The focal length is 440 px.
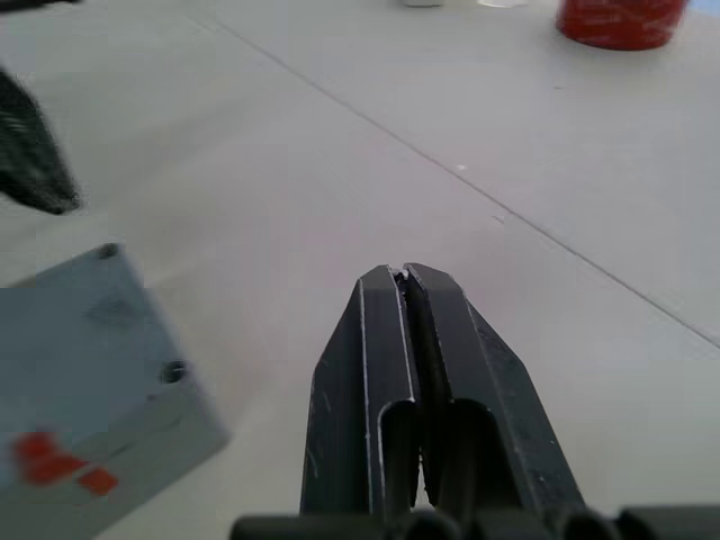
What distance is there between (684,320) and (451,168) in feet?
0.500

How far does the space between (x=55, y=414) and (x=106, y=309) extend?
37mm

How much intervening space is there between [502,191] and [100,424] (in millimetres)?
235

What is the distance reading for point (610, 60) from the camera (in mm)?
394

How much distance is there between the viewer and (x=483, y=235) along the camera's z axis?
24.3 centimetres

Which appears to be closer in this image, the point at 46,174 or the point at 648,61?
the point at 46,174

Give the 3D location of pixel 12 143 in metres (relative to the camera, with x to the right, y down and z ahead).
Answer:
(-0.085, -0.030, 0.106)

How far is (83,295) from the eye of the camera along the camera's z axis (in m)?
0.150

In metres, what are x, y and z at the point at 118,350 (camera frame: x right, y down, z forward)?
(-0.074, 0.026, 0.134)

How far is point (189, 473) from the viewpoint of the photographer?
6.22 inches

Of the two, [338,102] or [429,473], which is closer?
[429,473]

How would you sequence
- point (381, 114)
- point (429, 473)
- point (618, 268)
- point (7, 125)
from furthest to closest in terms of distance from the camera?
point (381, 114) → point (618, 268) → point (7, 125) → point (429, 473)

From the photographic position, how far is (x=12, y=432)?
0.115m

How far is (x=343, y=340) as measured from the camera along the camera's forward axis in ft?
0.229

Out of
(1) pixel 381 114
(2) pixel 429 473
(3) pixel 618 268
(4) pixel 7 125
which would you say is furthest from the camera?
(1) pixel 381 114

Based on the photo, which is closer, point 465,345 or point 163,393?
point 465,345

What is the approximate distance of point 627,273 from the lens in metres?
0.221

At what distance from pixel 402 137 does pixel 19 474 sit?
0.272 m

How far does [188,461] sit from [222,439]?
1.4 cm

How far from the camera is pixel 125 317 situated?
14.3 centimetres

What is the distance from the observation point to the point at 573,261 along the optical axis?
22.8cm

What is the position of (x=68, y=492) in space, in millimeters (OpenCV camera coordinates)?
(-83, 65, 123)

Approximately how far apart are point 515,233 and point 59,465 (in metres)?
0.222
